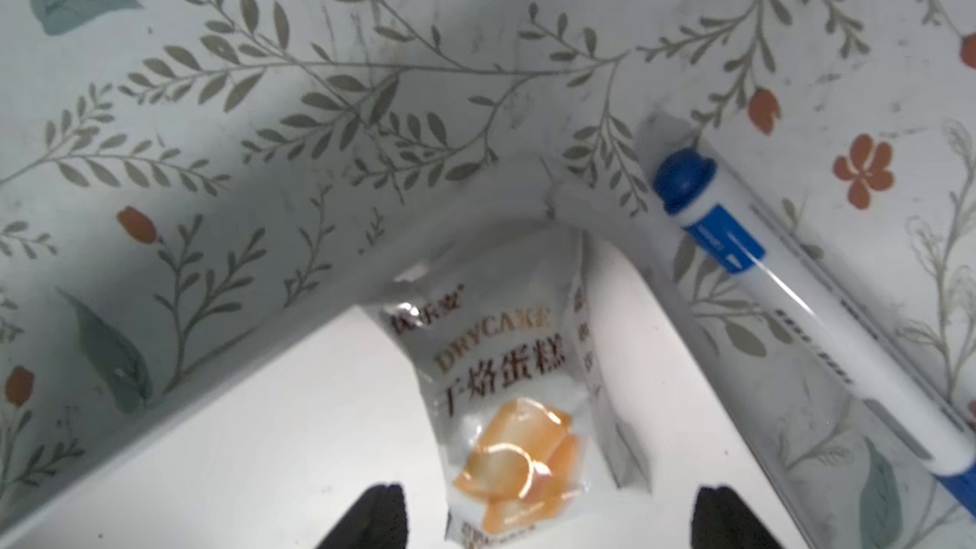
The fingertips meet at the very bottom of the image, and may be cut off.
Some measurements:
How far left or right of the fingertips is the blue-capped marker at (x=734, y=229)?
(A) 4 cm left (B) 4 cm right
(B)
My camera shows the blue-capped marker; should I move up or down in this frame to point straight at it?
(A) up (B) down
(A)
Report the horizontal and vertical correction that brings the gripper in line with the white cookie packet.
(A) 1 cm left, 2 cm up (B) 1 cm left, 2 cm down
(A)
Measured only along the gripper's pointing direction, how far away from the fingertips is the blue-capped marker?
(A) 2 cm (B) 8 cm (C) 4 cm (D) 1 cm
(C)
